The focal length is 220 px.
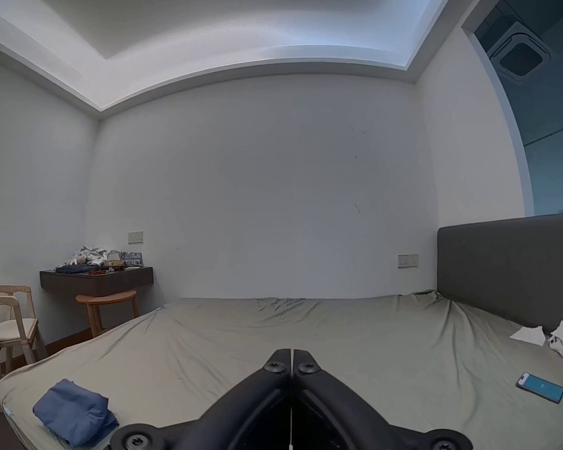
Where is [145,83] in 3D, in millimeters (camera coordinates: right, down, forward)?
(-1369, -1461, 1724)

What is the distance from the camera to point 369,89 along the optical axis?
1.61m

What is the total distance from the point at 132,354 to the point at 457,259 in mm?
1807

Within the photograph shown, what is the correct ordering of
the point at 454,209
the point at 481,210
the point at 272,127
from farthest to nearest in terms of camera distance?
the point at 272,127 → the point at 454,209 → the point at 481,210

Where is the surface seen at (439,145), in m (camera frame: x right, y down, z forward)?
(1.199, -0.658, 1.395)

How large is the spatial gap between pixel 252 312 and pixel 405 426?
1.01 m

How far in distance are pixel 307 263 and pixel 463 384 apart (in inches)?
47.74

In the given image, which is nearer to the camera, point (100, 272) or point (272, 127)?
point (100, 272)

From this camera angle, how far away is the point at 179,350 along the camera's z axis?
0.70 metres

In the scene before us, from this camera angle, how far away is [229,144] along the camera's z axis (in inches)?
64.78

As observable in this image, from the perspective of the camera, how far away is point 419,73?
1447 millimetres

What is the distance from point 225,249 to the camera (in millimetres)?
1575

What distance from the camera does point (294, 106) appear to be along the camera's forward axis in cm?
163.9

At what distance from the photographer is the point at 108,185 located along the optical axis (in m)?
1.71

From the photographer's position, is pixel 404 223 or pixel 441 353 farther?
pixel 404 223

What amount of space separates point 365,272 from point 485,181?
1.02 metres

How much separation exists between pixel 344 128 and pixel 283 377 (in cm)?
178.3

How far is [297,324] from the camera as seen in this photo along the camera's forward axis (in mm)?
999

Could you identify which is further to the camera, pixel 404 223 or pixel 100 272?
pixel 404 223

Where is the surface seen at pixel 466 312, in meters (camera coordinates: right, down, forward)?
(0.991, 0.441, 0.864)

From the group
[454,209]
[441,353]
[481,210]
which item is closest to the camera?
[441,353]

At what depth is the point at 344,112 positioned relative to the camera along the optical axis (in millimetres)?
1607

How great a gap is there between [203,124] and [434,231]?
6.600 feet
